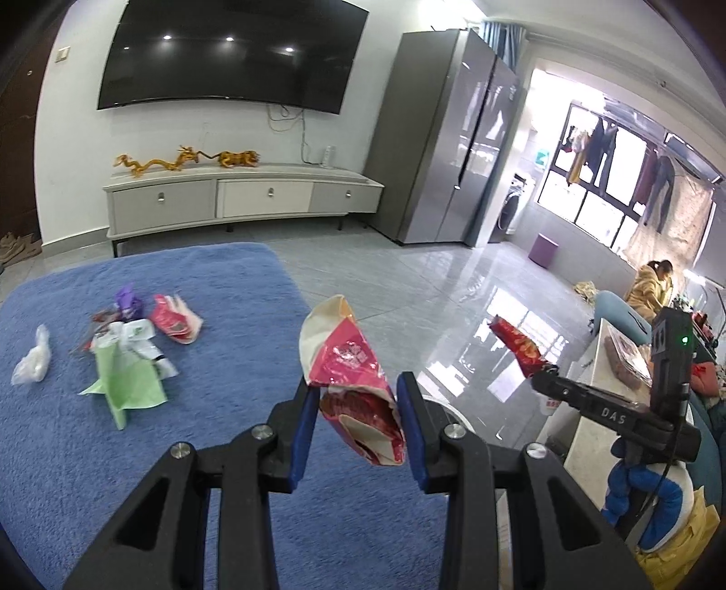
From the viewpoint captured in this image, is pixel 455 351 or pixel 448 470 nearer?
pixel 448 470

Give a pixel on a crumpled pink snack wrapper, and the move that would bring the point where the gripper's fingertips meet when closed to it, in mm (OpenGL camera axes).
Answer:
(351,363), offset (-3, 12, 24)

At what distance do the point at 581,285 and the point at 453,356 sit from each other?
2.859 meters

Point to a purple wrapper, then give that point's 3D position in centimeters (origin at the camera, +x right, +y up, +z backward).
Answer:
(126, 302), at (-28.3, 0.4, -25.2)

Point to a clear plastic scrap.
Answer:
(33, 359)

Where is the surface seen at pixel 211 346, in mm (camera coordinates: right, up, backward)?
(-169, -47, -284)

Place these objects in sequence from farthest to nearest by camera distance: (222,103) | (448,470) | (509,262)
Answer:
(509,262) → (222,103) → (448,470)

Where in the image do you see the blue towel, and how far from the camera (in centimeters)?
(217,291), 36.2 centimeters

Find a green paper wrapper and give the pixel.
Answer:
(124,386)

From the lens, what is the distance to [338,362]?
106mm

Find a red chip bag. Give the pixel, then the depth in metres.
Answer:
(520, 345), 0.223 metres

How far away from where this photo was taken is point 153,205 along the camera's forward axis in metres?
1.063

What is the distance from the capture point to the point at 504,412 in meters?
0.942

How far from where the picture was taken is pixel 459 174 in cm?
187.6

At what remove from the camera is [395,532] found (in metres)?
0.173

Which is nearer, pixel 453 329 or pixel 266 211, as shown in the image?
pixel 453 329

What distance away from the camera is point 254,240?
1536 mm

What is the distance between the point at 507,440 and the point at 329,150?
2.012 m

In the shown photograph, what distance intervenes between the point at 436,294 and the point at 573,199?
2997 millimetres

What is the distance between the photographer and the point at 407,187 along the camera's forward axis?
1818 millimetres

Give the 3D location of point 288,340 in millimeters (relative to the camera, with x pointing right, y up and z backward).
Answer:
(-85, -42, -327)

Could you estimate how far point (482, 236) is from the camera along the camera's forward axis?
2.546m

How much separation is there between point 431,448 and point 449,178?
2.130 m
